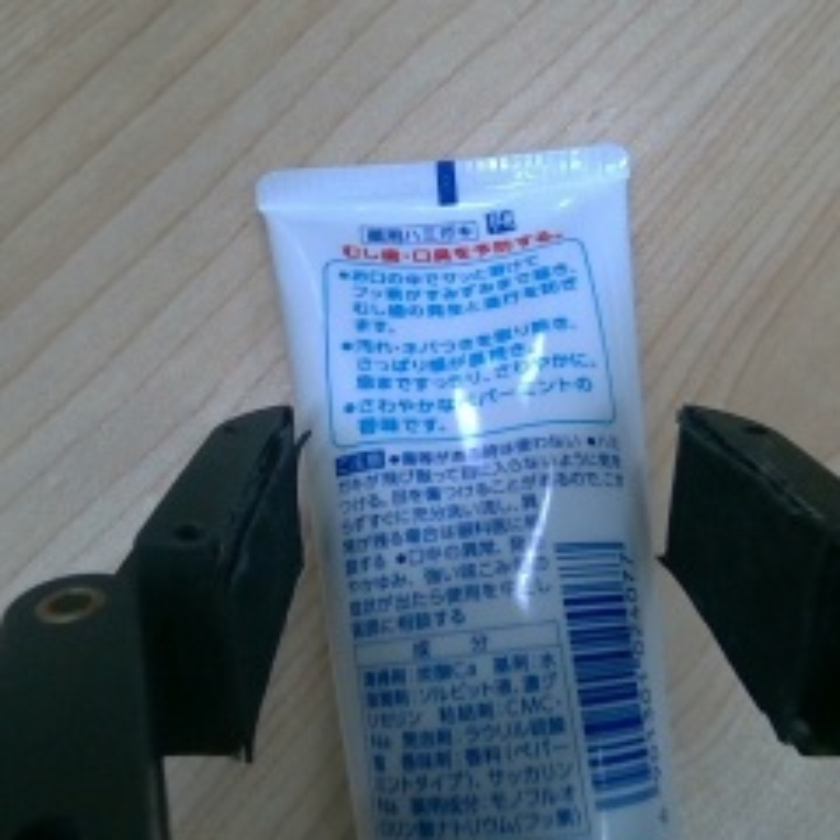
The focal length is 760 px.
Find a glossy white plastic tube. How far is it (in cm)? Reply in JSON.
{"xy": [453, 260], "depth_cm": 11.8}
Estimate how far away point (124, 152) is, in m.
0.132
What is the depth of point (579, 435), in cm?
10.6
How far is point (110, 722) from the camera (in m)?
0.052
